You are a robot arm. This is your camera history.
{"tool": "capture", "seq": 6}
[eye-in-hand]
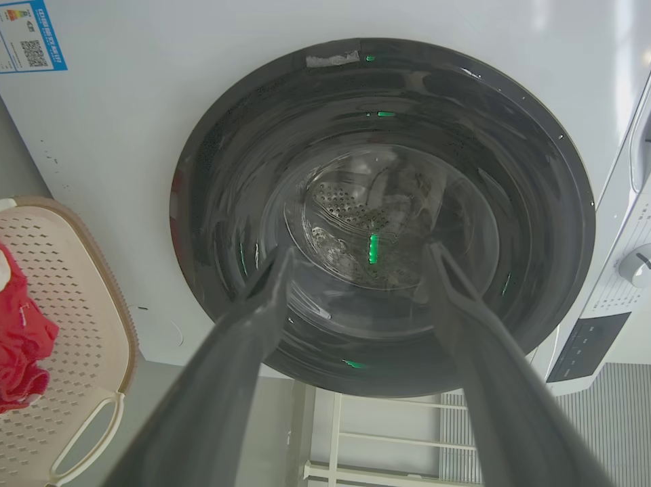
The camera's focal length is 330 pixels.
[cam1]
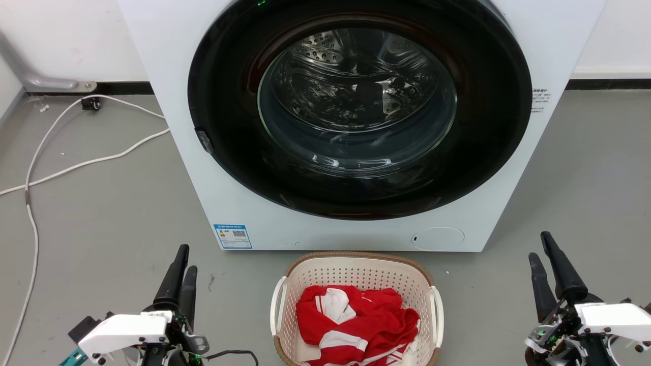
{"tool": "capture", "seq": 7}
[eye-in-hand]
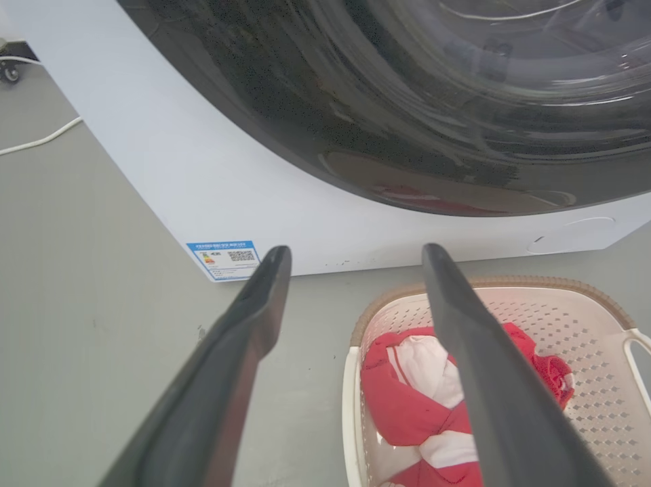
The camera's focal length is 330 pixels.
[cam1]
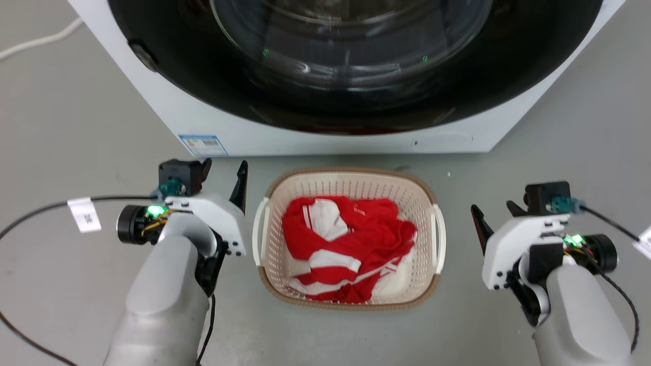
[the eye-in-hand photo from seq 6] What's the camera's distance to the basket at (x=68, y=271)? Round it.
Looking through the camera, the basket at (x=68, y=271) is about 46cm away.
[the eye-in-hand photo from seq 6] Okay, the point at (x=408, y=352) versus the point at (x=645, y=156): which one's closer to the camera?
Of the point at (x=408, y=352) and the point at (x=645, y=156), the camera is closer to the point at (x=645, y=156).
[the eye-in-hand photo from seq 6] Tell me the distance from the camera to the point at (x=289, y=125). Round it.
Along the camera's viewing axis, the point at (x=289, y=125) is 34cm out.
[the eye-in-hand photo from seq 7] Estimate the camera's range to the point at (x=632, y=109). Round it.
The depth of the point at (x=632, y=109) is 21cm.
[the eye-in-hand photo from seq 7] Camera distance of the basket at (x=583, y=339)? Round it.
Along the camera's viewing axis, the basket at (x=583, y=339) is 36cm out.
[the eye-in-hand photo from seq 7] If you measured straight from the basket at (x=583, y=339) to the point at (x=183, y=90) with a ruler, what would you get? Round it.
Straight-line distance, the basket at (x=583, y=339) to the point at (x=183, y=90): 47cm.
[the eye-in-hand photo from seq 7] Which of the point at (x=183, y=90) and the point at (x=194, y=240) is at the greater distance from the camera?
Of the pair the point at (x=183, y=90) and the point at (x=194, y=240), the one farther out is the point at (x=194, y=240).
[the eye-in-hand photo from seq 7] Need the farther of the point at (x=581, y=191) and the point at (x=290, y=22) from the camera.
Out of the point at (x=581, y=191) and the point at (x=290, y=22), the one further from the camera is the point at (x=581, y=191).
